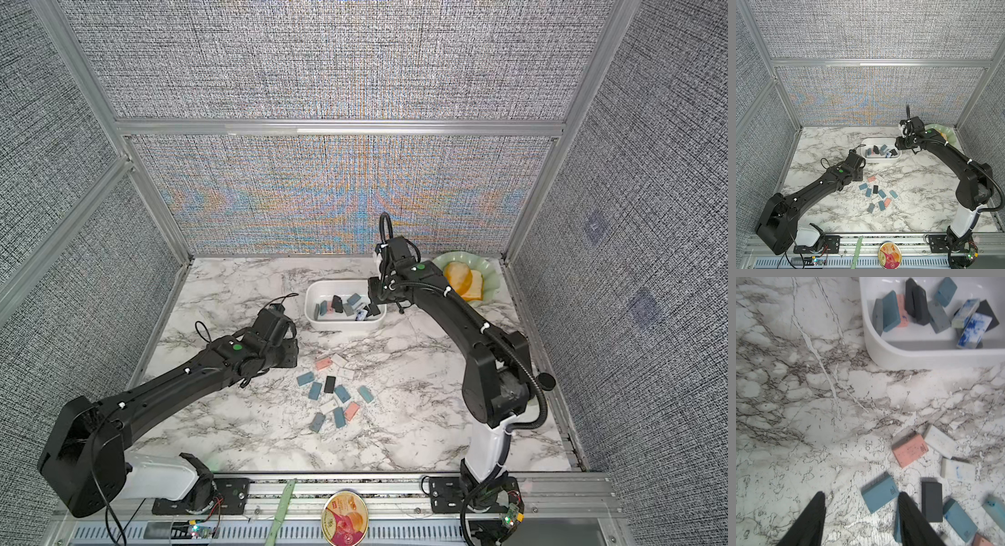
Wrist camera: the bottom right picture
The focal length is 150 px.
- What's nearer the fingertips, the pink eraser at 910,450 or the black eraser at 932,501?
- the pink eraser
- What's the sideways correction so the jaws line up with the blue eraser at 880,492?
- 0.026 m right
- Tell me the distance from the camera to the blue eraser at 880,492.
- ~0.187 m
